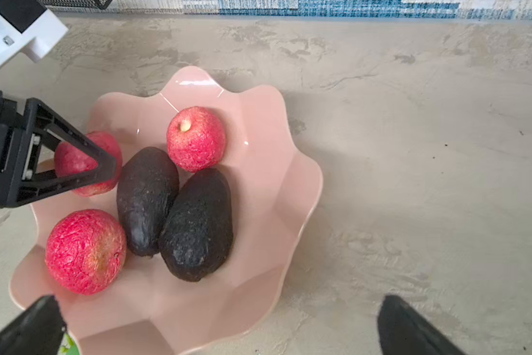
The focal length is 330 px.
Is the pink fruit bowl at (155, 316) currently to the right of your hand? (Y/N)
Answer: N.
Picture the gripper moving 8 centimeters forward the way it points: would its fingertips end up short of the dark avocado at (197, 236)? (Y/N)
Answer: Y.
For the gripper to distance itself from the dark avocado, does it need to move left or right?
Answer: Right.
